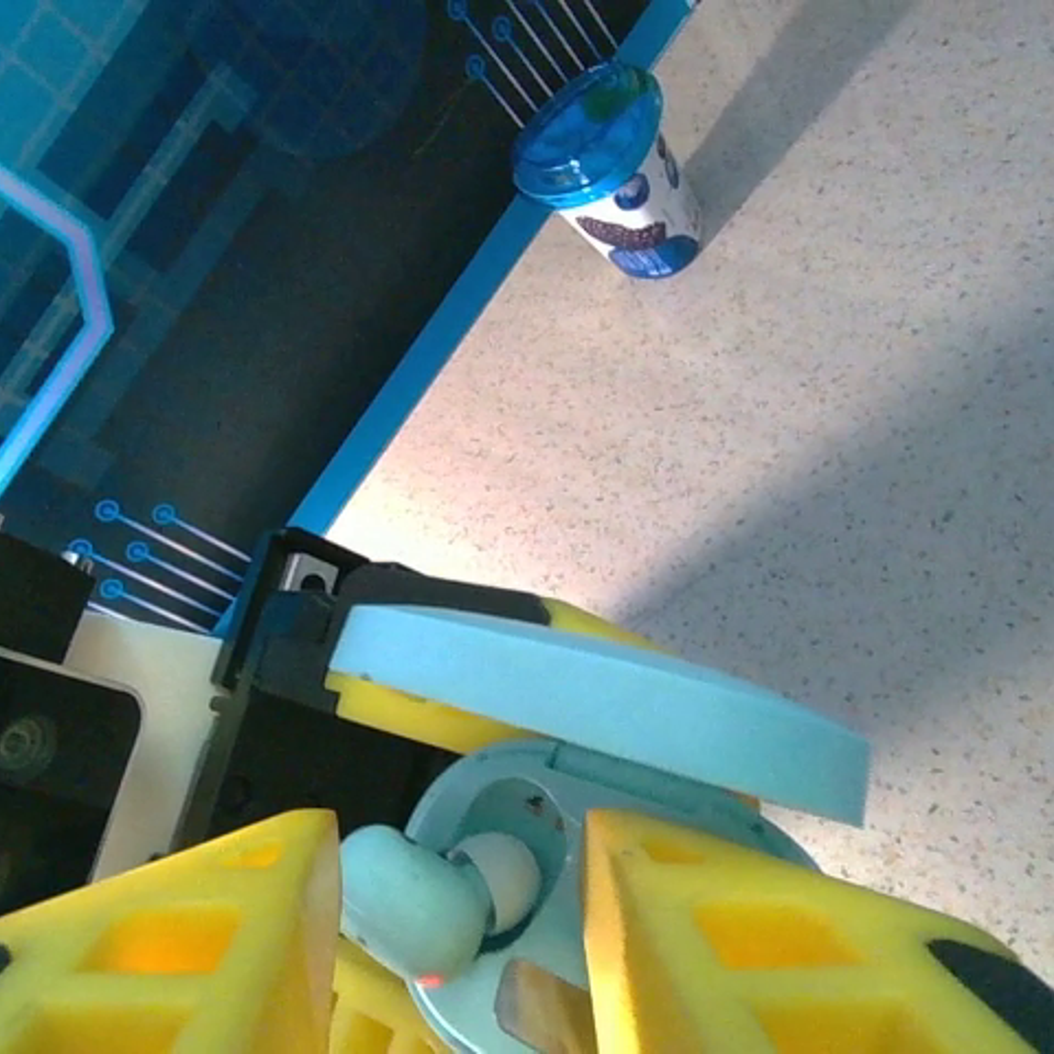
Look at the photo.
in this photo, which way does the blue-lidded cup have to slide to end up at the earbud: right or left? -> left
i need to know: does the blue-lidded cup go farther from the camera or closer to the camera when it's moved to the earbud? -> closer
Is the blue-lidded cup slimmer than 5 in? (yes/no) -> yes
vertically in the picture, does the earbud go down or up to reach the blue-lidded cup? -> up
